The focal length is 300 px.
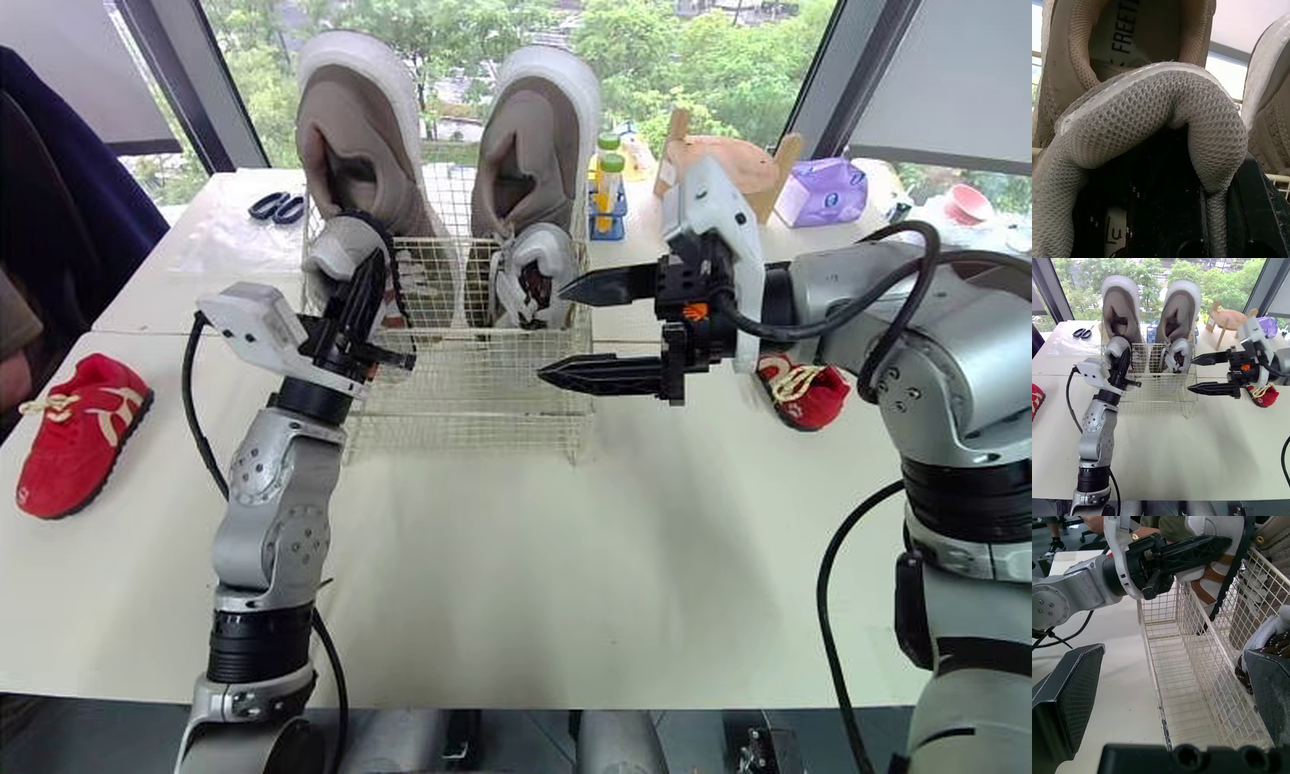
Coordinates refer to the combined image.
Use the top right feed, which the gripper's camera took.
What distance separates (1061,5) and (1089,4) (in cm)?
1.0

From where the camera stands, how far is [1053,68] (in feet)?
0.37

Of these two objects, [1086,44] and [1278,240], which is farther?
[1086,44]

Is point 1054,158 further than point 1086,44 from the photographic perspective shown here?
No

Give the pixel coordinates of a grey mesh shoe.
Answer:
(1154, 119)

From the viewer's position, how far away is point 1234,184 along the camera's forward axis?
66 mm

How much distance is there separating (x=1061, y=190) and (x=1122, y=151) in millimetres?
16

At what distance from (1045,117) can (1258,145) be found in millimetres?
107

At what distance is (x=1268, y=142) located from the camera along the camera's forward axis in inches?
6.11

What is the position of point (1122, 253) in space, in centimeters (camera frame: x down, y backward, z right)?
(3.3, -8.0, -1.0)

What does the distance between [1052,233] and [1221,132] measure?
0.04m

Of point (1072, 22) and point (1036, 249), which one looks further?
point (1072, 22)

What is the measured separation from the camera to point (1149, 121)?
0.06 meters

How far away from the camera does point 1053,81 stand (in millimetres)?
114

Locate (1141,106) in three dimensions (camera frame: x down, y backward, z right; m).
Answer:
(-0.005, -0.061, -0.004)

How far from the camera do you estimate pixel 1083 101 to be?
2.68 inches

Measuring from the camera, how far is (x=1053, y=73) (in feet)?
0.37

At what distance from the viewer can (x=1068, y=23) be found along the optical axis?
10.8cm
